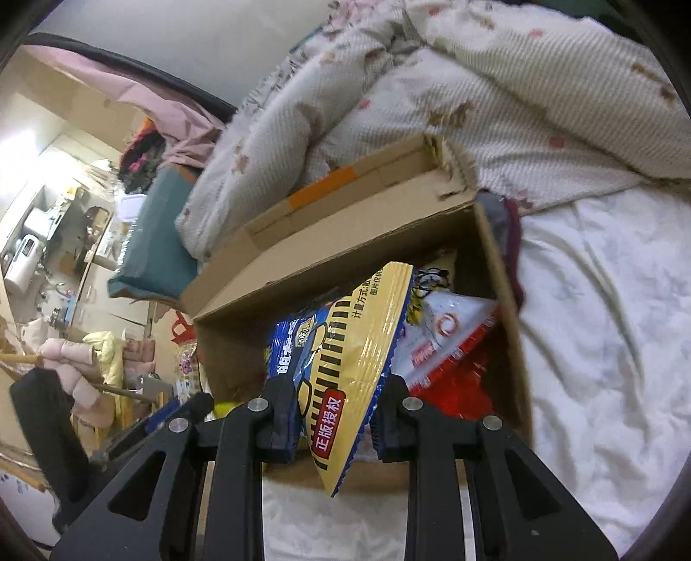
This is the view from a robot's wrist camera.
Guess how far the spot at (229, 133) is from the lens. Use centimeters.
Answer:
83.6 cm.
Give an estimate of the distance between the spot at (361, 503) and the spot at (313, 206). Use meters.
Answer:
Best guess: 0.378 m.
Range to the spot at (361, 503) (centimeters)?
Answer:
Maybe 22.8 cm.
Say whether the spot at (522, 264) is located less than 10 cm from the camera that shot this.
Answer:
no
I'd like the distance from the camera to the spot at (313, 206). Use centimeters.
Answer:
The spot at (313, 206) sits about 34.5 cm away.
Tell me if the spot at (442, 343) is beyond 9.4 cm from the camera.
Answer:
yes
